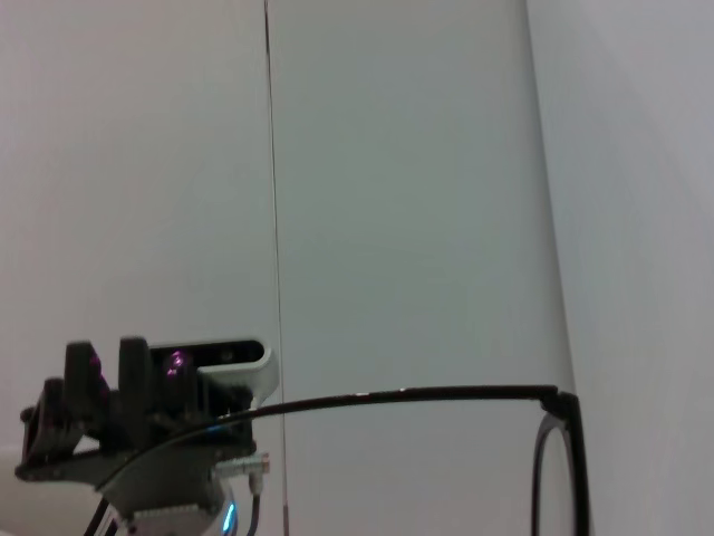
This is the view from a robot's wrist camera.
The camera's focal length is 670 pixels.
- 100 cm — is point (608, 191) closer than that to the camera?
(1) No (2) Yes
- (2)
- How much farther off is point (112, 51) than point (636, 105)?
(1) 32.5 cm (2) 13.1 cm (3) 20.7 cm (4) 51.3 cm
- (2)
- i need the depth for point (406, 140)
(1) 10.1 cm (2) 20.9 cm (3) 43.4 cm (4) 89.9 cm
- (4)
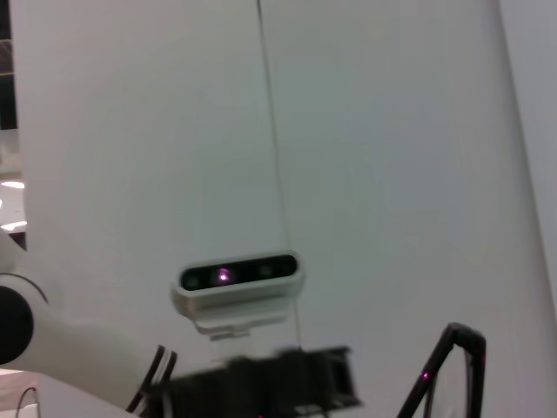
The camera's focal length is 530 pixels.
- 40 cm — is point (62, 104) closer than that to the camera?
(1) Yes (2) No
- (2)
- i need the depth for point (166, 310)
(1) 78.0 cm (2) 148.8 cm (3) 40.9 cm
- (1)
